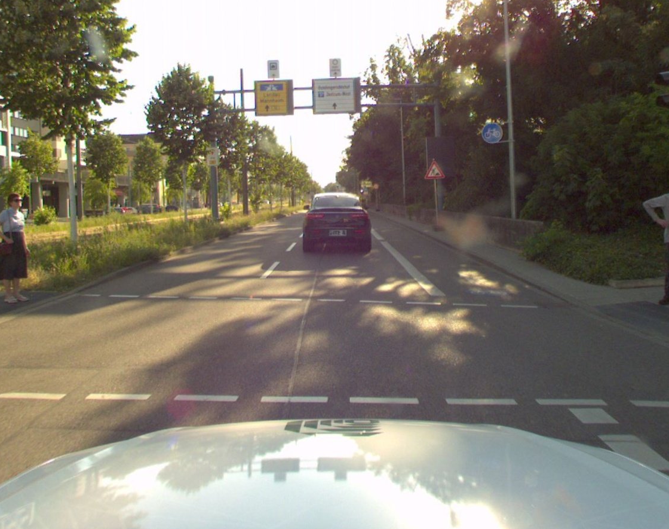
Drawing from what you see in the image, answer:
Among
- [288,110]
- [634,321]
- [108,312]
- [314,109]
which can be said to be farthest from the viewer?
[288,110]

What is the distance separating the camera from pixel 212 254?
16963mm

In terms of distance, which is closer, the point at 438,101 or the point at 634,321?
the point at 634,321

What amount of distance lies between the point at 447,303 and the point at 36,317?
5842 millimetres

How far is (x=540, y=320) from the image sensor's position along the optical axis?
7698 millimetres

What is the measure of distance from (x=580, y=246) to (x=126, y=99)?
10.6m

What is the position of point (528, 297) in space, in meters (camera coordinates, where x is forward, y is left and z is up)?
(9.37, -3.09, -0.50)

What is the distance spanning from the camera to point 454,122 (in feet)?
98.1

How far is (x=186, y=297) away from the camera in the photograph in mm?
9575

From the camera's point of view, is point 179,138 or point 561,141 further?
point 179,138

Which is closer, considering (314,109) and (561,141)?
(561,141)

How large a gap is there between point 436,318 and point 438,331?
0.64 meters

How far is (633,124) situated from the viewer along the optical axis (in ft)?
39.7

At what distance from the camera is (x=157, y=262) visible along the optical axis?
14.6 meters

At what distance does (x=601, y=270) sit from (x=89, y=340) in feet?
26.8

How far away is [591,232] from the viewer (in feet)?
43.1

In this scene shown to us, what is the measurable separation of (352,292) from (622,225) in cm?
637

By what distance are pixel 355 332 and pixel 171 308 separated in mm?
3017

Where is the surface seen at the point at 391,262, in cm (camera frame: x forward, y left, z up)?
(1438, -140, 8)

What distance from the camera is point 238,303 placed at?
29.3ft

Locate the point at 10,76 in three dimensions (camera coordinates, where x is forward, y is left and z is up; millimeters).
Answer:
(12297, 7168, 4086)

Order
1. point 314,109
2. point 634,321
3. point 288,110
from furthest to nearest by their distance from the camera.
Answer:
point 288,110
point 314,109
point 634,321

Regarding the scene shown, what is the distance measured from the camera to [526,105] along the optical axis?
17.6 meters
